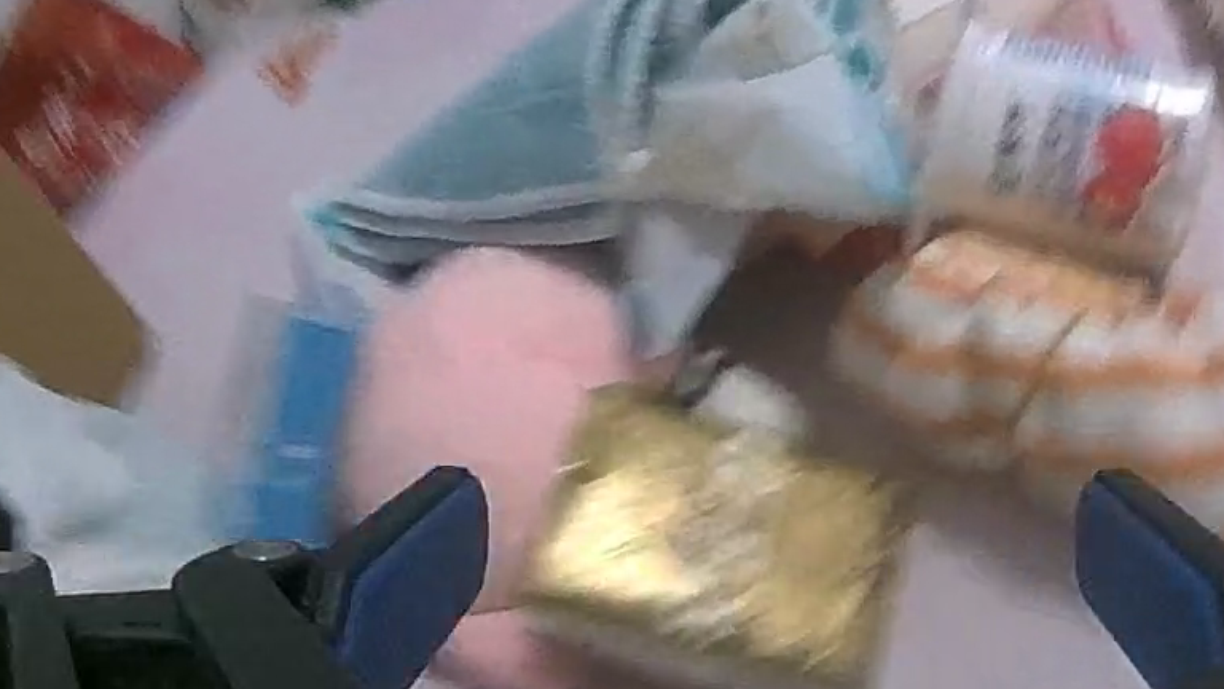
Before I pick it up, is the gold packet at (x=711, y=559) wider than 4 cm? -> yes
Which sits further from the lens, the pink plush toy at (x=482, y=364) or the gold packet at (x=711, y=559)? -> pink plush toy
